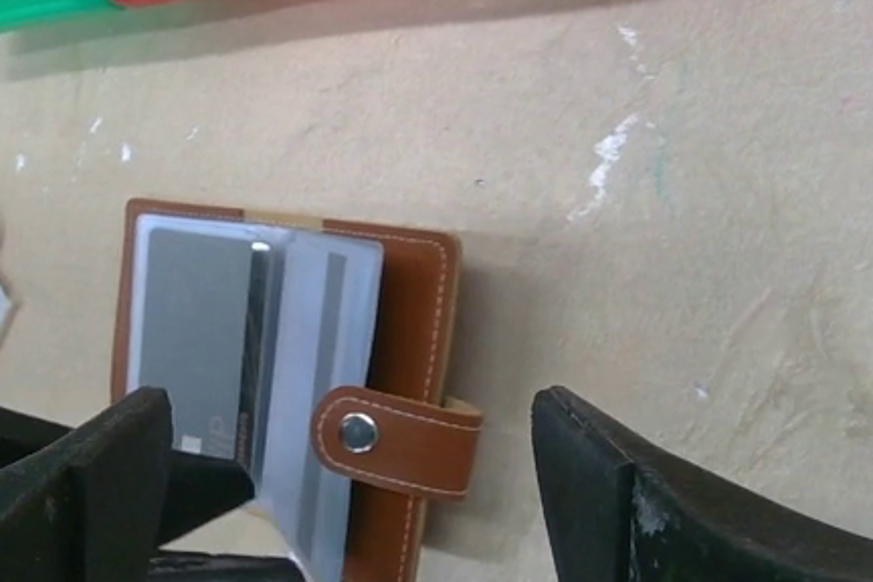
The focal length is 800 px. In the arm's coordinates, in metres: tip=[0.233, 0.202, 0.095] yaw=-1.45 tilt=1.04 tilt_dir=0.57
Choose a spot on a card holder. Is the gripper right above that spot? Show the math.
Card holder: pixel (405, 441)
Spot straight below the gripper: (534, 374)
Gap right in the image ≈ -0.013 m
Gap up in the image ≈ -0.014 m
Image right, in the arm's axes = (cos(yaw), sin(yaw)) = (cos(-1.45), sin(-1.45)) = (0.121, -0.993)
Image up, in the arm's axes = (-sin(yaw), cos(yaw)) = (0.993, 0.121)
Move = gap right · image right + gap up · image up = -0.013 · (0.121, -0.993) + (-0.014) · (0.993, 0.121) = (-0.015, 0.011) m
Goal = tip + move = (0.233, 0.202) + (-0.015, 0.011) = (0.218, 0.213) m
Length of the move = √((-0.015)² + 0.011²) = 0.019 m
Lined up (within 0.02 m)? 0.019 < 0.02, so yes
